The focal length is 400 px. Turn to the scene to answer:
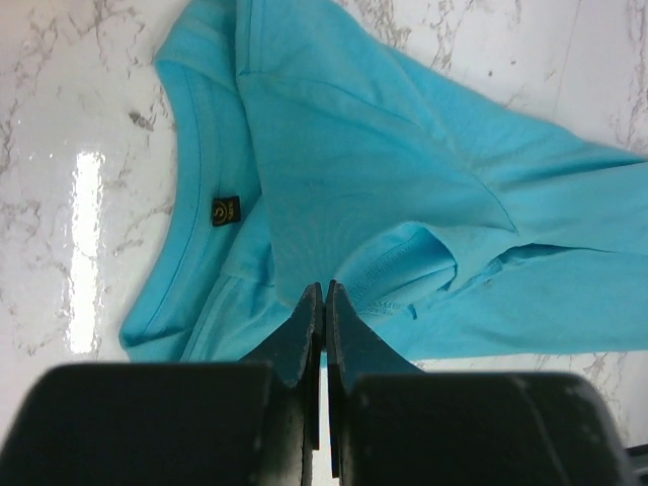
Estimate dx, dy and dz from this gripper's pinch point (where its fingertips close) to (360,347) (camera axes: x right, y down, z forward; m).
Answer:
(0.008, 0.004, -0.062)

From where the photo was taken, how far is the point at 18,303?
0.205 metres

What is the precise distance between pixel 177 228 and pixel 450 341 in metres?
0.225

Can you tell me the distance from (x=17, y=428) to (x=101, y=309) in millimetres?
217

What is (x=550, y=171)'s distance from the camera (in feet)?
1.033

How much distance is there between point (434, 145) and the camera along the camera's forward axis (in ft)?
0.846

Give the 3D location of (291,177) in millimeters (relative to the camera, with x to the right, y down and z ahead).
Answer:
(-22, -39, 231)

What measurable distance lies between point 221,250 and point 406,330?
0.151 metres

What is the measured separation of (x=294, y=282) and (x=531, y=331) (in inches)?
9.81

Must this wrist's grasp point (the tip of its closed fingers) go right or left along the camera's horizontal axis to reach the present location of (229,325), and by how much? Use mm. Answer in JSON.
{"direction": "left", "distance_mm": 58}

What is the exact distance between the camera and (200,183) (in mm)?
224

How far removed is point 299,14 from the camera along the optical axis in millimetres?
213

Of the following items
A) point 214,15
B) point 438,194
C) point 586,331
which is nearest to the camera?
point 214,15

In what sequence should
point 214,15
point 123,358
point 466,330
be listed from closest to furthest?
1. point 214,15
2. point 123,358
3. point 466,330

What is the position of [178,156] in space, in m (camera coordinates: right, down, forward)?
(-0.083, -0.049, 0.218)

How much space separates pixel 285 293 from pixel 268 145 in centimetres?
8.4

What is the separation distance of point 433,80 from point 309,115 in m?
0.094

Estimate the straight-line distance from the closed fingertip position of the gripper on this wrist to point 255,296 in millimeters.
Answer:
98

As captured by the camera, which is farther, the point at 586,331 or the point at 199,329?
the point at 586,331

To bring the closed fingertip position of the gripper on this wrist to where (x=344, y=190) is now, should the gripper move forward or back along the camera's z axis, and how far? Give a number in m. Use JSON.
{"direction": "forward", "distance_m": 0.090}

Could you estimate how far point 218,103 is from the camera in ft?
0.718

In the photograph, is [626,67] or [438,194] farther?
[626,67]

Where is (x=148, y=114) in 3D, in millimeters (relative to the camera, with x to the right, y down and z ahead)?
(-96, -69, 209)

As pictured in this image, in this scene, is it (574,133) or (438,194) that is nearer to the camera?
(438,194)

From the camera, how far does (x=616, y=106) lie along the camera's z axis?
1.116ft

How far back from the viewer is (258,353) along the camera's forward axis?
0.274 ft

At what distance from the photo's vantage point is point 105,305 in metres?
0.221
